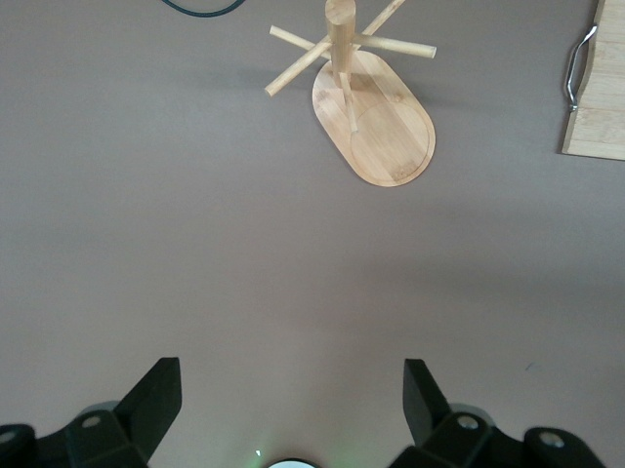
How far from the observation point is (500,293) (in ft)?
2.053

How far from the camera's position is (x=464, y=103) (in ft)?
1.869

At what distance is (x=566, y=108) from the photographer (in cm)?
56.0

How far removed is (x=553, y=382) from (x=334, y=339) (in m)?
0.386

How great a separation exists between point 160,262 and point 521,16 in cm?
68.3

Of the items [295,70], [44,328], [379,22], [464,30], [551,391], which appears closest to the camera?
[295,70]

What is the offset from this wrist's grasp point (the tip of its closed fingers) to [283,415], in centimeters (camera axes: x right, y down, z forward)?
(-4.9, 26.9, 53.8)

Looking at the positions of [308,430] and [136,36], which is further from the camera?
[308,430]

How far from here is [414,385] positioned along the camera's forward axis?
0.428 feet

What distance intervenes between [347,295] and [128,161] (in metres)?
0.429

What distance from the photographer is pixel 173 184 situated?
2.058 ft

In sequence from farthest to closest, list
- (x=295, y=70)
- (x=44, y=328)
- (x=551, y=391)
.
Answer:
(x=44, y=328), (x=551, y=391), (x=295, y=70)

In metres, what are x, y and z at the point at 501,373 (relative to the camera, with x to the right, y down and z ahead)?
(0.324, 0.237, 0.654)

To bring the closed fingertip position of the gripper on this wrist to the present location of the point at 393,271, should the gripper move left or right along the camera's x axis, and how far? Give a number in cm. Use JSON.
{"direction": "right", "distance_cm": 13.9}

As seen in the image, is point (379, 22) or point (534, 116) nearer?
point (379, 22)

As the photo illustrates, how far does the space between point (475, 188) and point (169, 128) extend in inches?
19.60

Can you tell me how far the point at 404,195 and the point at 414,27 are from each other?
0.247 m

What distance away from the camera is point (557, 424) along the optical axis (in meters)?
0.666

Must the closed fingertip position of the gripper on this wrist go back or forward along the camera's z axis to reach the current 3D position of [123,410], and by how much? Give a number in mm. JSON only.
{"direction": "back", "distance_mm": 49}

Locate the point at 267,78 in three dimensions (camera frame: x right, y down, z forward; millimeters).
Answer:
(-75, -248, 583)

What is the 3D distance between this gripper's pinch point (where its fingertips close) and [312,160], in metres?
0.477

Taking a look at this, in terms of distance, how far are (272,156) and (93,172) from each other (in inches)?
12.11

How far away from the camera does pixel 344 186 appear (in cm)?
60.8

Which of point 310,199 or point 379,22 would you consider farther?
point 310,199

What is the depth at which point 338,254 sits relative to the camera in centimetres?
63.2

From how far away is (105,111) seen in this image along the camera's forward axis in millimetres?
610

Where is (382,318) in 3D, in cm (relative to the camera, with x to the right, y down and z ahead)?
(11.4, 13.7, 64.9)
